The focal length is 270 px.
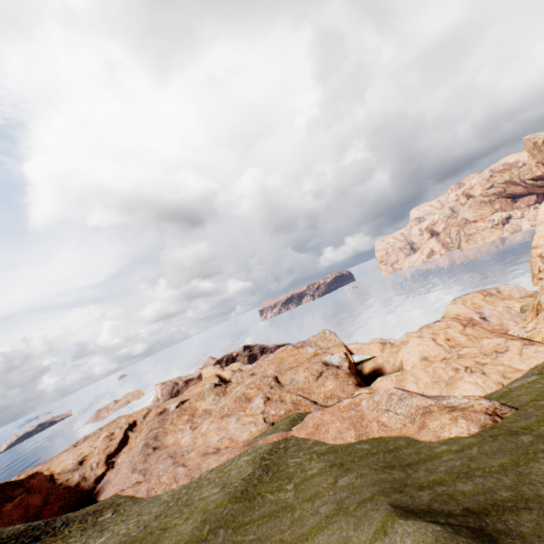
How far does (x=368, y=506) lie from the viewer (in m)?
10.6

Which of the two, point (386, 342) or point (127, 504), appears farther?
point (386, 342)

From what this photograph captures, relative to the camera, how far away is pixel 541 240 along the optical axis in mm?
73750

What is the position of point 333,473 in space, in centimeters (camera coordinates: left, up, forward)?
(-367, -1204, 1622)

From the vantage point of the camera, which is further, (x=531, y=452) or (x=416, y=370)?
(x=416, y=370)

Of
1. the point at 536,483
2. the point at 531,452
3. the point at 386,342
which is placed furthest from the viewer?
the point at 386,342

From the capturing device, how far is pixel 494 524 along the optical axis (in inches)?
301

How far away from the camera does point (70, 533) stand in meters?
24.1

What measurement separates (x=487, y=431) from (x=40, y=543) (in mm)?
34848

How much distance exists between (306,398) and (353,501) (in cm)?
2890

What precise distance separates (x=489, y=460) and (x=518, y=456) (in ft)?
3.71

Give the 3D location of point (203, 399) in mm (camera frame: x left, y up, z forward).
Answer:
(14386, -26896, 57188)

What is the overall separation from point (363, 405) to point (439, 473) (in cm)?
1295

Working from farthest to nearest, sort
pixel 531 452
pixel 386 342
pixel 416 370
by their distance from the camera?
1. pixel 386 342
2. pixel 416 370
3. pixel 531 452

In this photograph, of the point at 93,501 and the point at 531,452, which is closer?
the point at 531,452

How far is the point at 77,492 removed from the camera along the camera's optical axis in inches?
1626

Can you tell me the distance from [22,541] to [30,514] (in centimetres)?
1793

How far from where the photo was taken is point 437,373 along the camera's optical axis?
2581cm

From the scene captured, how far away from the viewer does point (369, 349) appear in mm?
65375

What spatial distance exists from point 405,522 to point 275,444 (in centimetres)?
2103

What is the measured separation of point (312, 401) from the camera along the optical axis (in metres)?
38.3

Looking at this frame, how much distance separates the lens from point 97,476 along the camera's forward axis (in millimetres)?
46469

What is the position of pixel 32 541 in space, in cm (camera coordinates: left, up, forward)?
(2003, -2252, 2277)
